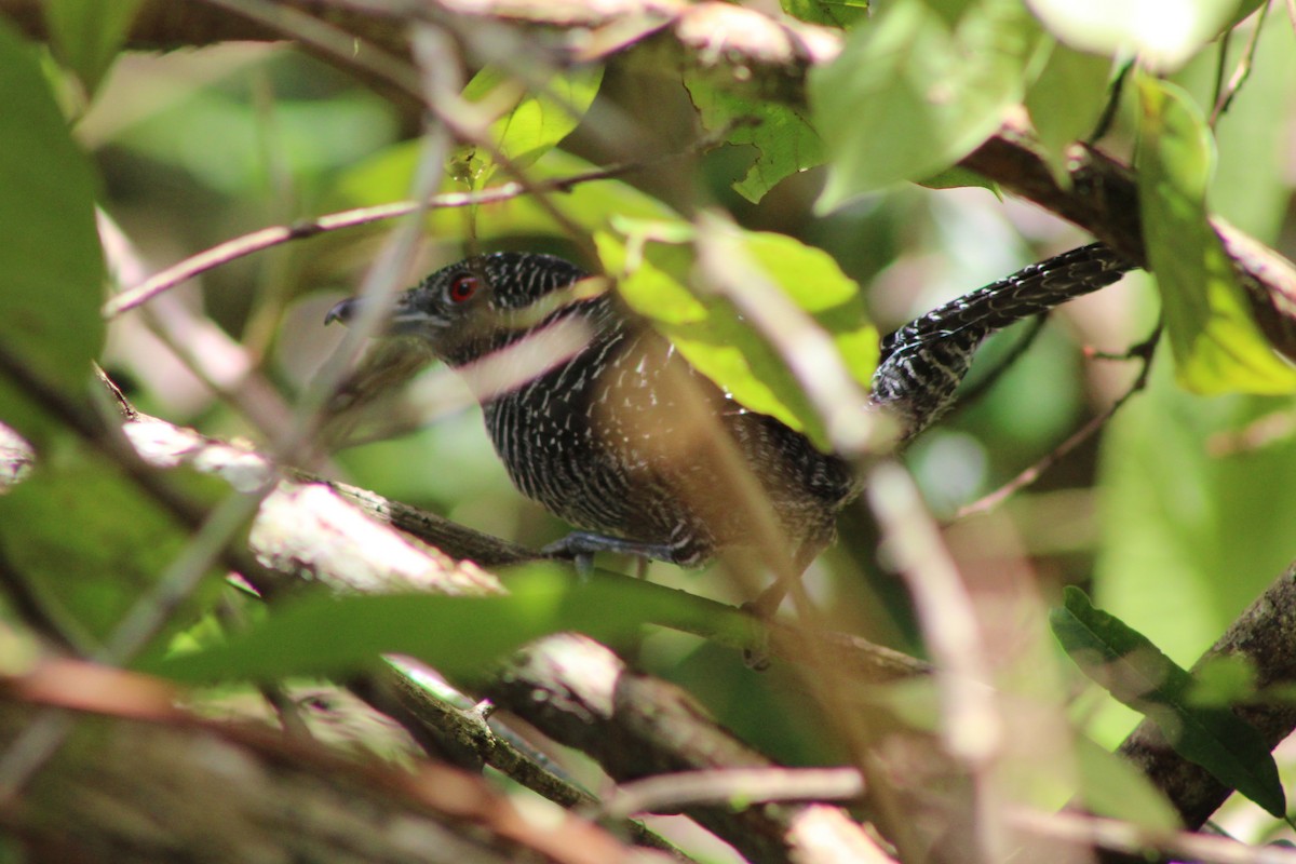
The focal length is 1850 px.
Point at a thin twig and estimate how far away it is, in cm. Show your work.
Location: (336, 225)
Edge pixels: (103, 310), (639, 166)
Apparent span = sqrt((639 - 103)^2 + (310 - 166)^2) = 555 px
Real span: about 9.8 cm
Depth = focal length * real span / apparent span = 1850 * 9.8 / 555 = 32.7 cm
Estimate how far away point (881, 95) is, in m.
0.268
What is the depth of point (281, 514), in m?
0.348
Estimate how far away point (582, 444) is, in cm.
45.8
